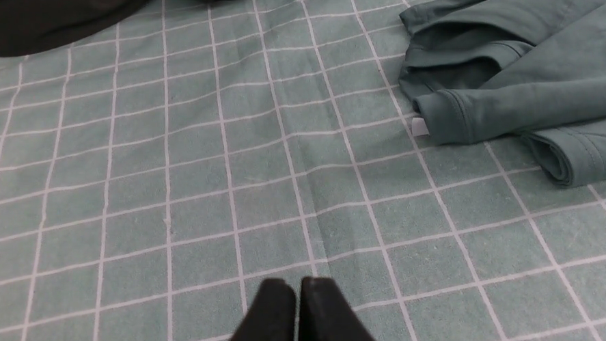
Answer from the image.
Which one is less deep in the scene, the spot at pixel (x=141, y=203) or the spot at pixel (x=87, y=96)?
That's the spot at pixel (x=141, y=203).
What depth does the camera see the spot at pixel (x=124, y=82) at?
571 millimetres.
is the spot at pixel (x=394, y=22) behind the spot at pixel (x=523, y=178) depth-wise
Yes.
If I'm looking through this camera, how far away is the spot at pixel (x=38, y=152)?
Its depth is about 518 millimetres.
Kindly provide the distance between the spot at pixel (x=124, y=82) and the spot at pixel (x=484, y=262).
Straight line: 363 millimetres.
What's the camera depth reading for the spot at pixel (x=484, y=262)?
Its depth is about 387 millimetres.
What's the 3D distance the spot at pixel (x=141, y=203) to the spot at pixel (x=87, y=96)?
It's about 161 millimetres.
